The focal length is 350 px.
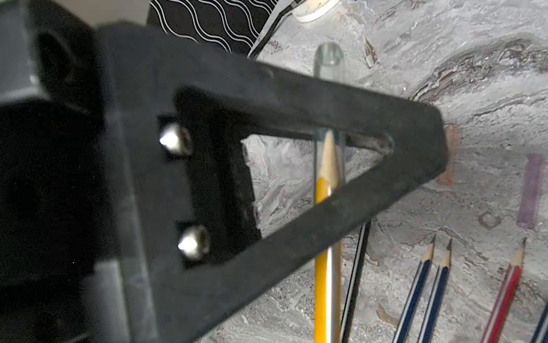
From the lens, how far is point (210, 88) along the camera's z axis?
0.09 metres

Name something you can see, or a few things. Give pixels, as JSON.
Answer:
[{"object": "yellow pencil", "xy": [325, 282]}, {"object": "clear cover", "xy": [330, 63]}]

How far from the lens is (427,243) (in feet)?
0.76

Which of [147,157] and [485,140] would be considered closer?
[147,157]

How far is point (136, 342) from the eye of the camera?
0.07 metres

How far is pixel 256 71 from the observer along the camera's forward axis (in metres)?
0.09

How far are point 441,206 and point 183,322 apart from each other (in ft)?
0.72

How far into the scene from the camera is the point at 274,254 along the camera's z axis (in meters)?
0.08

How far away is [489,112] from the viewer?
25.0 cm

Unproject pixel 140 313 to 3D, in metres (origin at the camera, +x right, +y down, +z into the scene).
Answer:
(-0.025, 0.026, 0.071)

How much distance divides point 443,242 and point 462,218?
21 mm

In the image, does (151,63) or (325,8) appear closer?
(151,63)

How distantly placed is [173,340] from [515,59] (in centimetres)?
30.6

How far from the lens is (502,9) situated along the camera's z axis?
11.66 inches

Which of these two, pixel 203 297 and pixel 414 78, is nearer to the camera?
pixel 203 297

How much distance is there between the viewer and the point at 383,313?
0.23 meters

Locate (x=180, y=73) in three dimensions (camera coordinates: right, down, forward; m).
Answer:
(-0.019, -0.019, 0.083)

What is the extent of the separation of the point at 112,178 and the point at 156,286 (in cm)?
2.2
